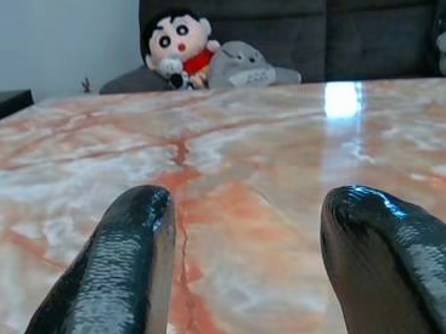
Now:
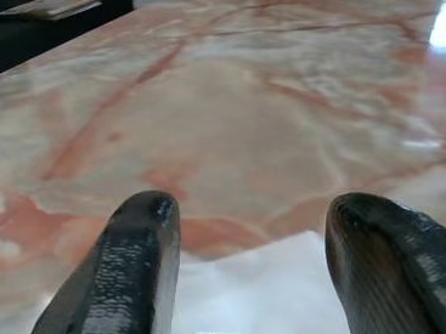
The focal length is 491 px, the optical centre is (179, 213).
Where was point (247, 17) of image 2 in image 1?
[54, 142]
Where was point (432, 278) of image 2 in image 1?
on the gripper
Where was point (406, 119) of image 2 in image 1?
hidden
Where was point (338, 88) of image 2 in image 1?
[71, 228]
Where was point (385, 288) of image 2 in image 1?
on the gripper
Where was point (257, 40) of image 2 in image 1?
[40, 172]
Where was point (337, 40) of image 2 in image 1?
[113, 167]
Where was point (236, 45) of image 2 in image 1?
[18, 179]
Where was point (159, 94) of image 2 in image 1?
out of view
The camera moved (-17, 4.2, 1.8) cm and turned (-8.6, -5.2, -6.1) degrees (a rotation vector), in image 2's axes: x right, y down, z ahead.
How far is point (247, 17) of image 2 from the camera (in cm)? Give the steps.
Match in image 1: (54, 142)
Lens distortion: small
Corrected for the turn = (54, 142) rotated by (8.6, 5.2, 6.1) degrees = (109, 56)
Parallax in x = 109 - 247 = -138 px
Pixels from centre = 109 - 179 = -70 px
Depth = (focal length · move right - pixels from centre · move ahead) / parallax = (491 · (-17) - (-70) · 1.8) / (-138) = (-8347 - (-126)) / (-138) = -8221 / (-138) = 59.6 cm
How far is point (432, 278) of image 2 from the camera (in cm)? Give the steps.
Match in image 1: it moves with the camera, so can't triangulate
Estimated depth ≈ 6.4 cm
